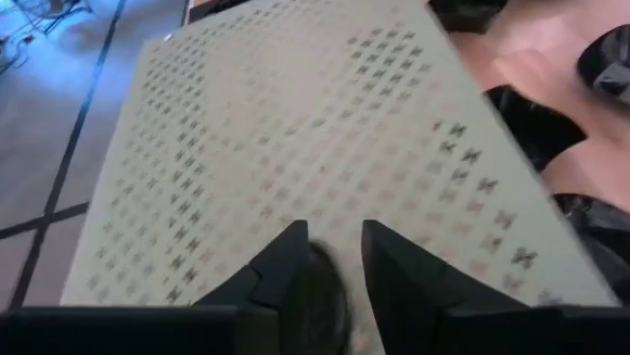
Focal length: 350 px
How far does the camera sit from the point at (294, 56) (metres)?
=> 0.238 metres
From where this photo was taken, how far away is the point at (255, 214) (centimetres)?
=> 17.3 centimetres
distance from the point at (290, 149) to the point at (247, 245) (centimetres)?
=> 5.8 centimetres
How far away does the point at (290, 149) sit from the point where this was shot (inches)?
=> 7.5 inches
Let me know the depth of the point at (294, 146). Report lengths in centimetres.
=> 19.2 centimetres
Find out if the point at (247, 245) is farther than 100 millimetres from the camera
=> Yes
